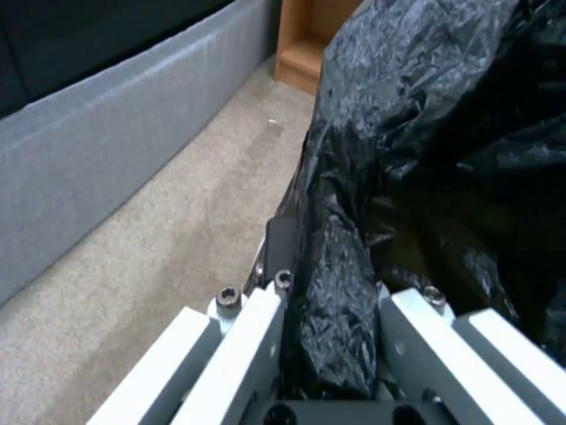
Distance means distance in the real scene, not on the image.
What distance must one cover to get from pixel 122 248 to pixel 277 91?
0.603m

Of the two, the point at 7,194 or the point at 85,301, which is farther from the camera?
the point at 85,301

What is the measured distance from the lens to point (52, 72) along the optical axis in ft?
1.293

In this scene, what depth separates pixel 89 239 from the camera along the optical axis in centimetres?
49.8

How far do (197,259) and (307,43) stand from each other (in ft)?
2.487

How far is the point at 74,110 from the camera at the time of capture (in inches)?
16.38

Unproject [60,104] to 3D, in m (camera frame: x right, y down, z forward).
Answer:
(-0.318, -0.115, 0.406)

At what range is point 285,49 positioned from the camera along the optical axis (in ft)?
3.104

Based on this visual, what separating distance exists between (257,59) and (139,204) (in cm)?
54.9

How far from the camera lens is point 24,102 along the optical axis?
37.6 centimetres

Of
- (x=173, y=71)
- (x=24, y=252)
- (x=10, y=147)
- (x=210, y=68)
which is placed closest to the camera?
(x=10, y=147)

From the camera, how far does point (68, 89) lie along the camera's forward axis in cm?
42.0

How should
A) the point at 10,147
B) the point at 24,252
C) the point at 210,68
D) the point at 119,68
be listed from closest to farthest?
the point at 10,147 < the point at 24,252 < the point at 119,68 < the point at 210,68

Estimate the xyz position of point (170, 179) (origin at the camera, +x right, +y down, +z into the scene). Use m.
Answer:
(-0.239, -0.052, 0.613)

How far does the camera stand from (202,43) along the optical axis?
63.8cm

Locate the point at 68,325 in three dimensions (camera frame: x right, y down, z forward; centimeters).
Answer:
(-31.3, 12.4, 41.4)

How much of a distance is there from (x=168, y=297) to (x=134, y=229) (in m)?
0.135

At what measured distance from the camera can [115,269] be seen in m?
0.476

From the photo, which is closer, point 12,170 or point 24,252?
point 12,170

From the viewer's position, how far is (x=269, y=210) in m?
0.615

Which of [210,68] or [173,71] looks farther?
[210,68]

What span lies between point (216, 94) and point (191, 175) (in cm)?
20.2

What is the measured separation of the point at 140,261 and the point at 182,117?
0.265 meters
